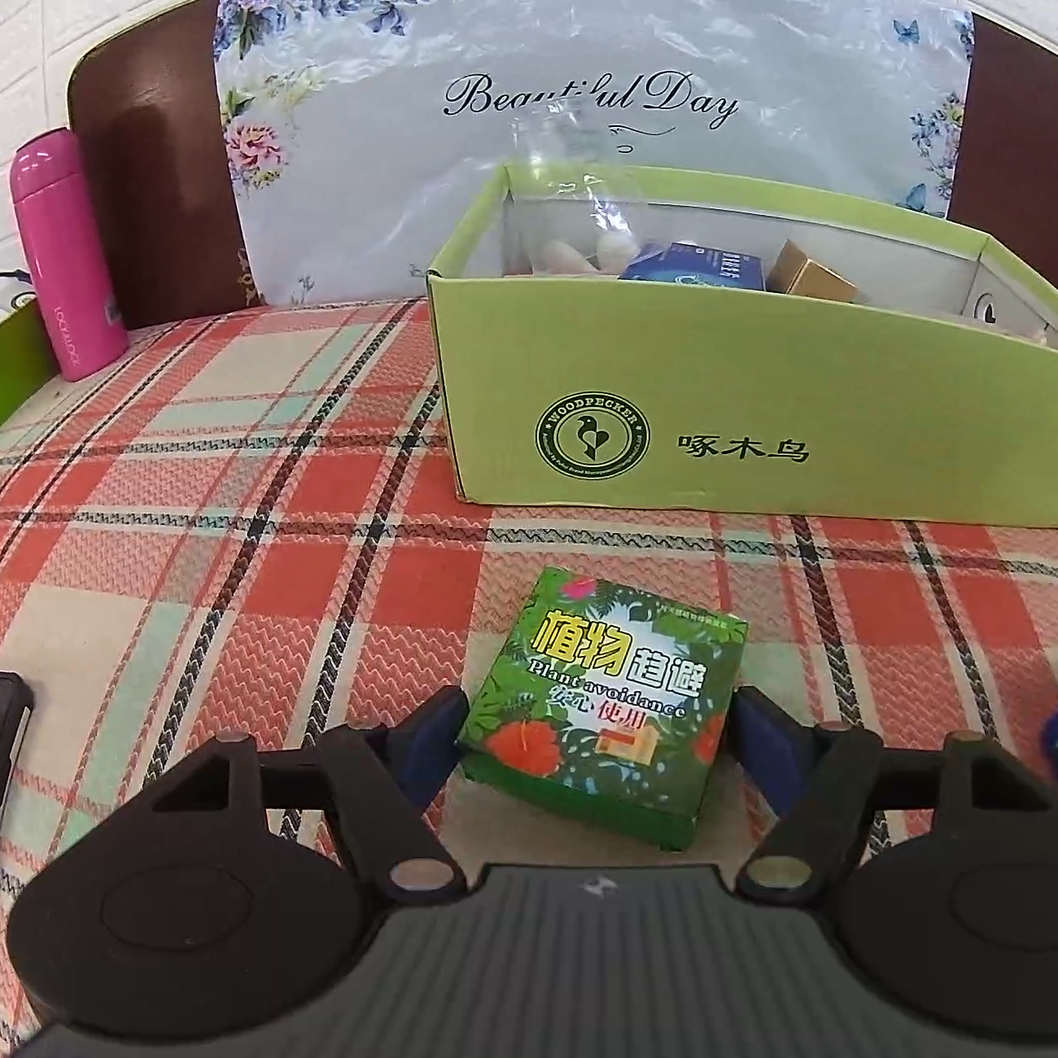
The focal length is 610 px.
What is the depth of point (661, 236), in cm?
28.0
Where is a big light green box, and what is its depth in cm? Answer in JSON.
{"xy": [925, 417], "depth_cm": 18.2}
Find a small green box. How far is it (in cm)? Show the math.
Pixel: (596, 718)
Edge pixels: (489, 672), (719, 738)
Size in pixels = sqrt((719 - 489)^2 + (738 - 672)^2) = 239 px
True size ≈ 5.6 cm
Depth = focal length * true size / size in pixels = 610 * 5.6 / 239 = 14.3 cm
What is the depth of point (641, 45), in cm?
25.7
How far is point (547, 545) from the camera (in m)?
0.205
